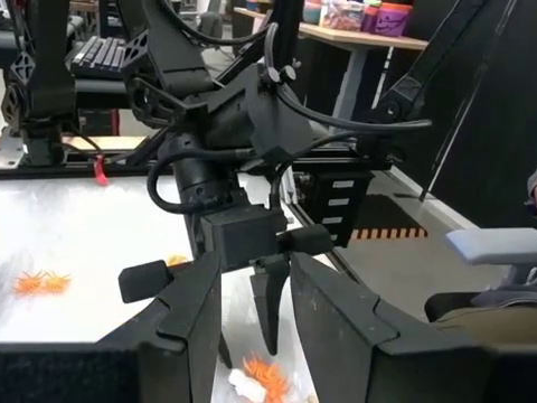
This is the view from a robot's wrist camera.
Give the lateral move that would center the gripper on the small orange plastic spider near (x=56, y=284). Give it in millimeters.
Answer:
About 182 mm to the left, I think.
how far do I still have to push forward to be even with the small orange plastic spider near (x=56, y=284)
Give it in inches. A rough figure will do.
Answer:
Around 9 in forward.
